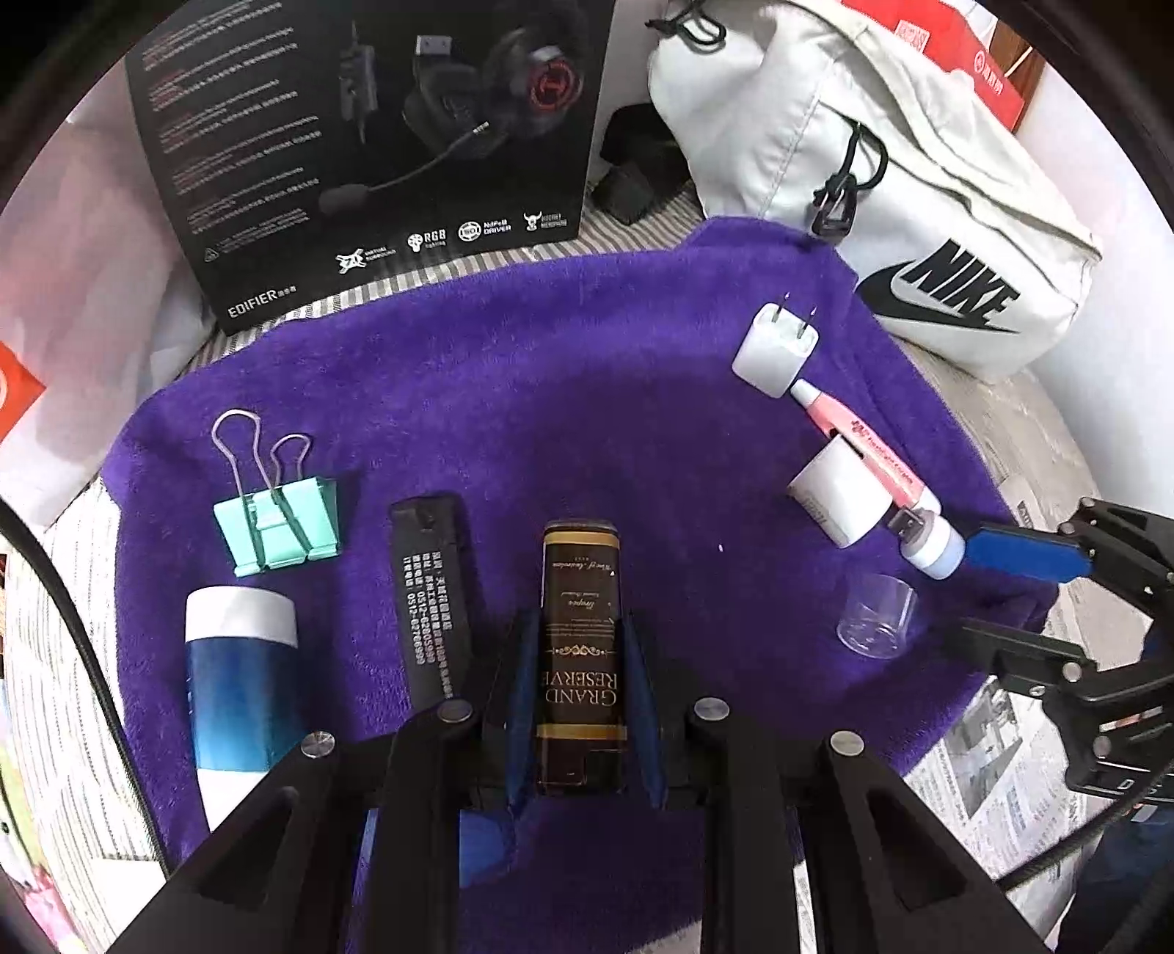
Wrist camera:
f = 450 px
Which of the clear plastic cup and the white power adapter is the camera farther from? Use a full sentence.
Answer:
Checking the clear plastic cup against the white power adapter, the farther from the camera turns out to be the white power adapter.
